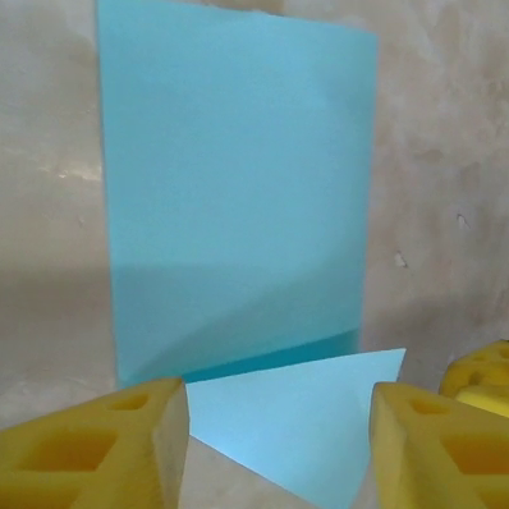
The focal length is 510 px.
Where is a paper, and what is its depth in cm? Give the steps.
Pixel: (237, 111)
Edge pixels: (235, 12), (252, 368)
Size in the image = √((252 − 235)² + (368 − 12)²) = 356 px
True size ≈ 11.0 cm
Depth = focal length × true size / size in the image = 510 × 11.0 / 356 = 15.8 cm
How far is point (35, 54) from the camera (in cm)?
10.8
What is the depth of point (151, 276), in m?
0.136
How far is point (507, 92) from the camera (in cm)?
25.6
